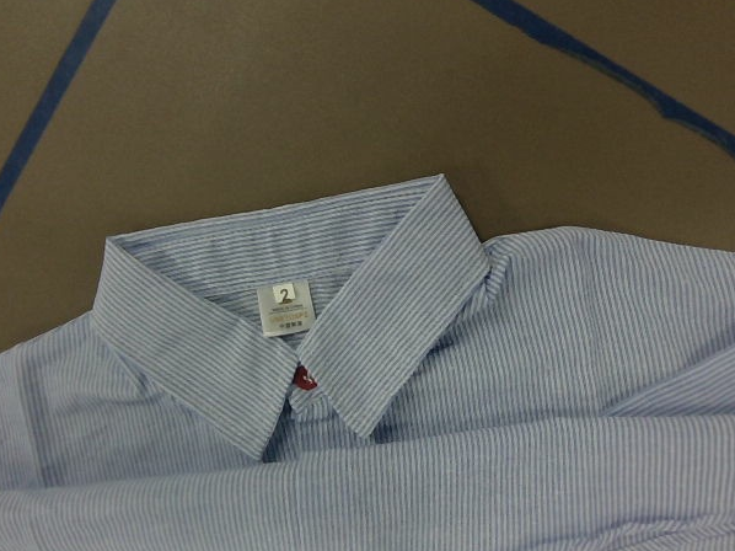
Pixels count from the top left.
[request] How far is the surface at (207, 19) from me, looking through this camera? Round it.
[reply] 11 inches
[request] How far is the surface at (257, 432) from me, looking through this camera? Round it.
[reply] 10 inches
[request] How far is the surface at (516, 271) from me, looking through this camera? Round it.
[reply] 10 inches
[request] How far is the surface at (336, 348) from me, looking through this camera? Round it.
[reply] 10 inches
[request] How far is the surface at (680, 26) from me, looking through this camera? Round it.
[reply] 10 inches
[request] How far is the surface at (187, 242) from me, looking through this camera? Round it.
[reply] 11 inches
